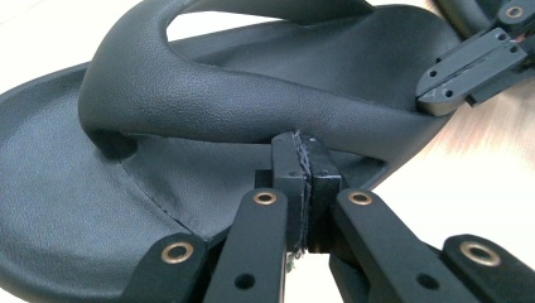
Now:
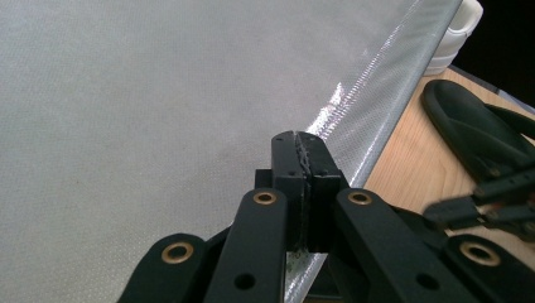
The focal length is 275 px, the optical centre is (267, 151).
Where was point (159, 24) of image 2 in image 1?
out of view
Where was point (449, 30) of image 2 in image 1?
out of view
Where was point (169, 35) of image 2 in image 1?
out of view
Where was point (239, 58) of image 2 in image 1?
out of view
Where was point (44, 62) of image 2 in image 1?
out of view
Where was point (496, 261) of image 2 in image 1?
on the gripper
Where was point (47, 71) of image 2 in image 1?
out of view
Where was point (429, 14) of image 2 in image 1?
out of view
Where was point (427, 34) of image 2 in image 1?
out of view
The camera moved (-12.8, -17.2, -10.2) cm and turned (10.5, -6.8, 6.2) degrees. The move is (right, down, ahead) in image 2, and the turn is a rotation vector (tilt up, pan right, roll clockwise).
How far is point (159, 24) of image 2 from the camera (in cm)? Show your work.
Same point in image 1: out of view, so can't triangulate
Depth by eye: about 14.5 cm
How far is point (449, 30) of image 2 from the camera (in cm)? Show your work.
Same point in image 1: out of view, so can't triangulate
Depth by eye: about 38.3 cm
